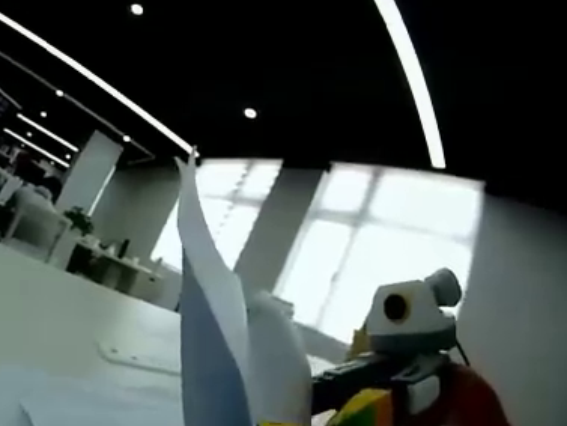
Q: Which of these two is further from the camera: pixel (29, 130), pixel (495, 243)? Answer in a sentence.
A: That's pixel (29, 130).
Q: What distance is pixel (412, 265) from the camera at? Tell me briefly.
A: About 2.61m from the camera.
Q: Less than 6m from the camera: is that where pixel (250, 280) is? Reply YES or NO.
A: YES.
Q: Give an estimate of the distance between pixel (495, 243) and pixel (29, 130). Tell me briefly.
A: approx 7.53m
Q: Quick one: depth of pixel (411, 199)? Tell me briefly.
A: Close to 2.96m.
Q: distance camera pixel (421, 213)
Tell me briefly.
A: 2.83m from the camera.
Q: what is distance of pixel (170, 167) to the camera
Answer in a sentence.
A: Pixel (170, 167) sits about 5.55m away.
